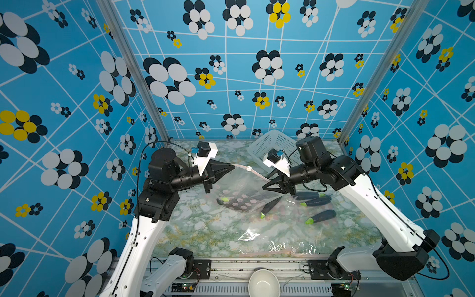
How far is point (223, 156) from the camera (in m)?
1.145
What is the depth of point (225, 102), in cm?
106.0
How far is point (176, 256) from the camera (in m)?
0.647
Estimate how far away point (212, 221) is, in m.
0.888
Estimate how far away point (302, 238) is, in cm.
83.4
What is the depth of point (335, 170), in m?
0.445
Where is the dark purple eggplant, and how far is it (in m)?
(321, 201), 0.910 m
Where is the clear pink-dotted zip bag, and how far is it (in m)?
(322, 223), 0.869 m
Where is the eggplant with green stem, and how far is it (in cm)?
(328, 214), 88.9 cm
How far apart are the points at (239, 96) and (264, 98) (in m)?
0.144
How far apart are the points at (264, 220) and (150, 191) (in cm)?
57.1
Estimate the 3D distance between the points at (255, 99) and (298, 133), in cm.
40.5
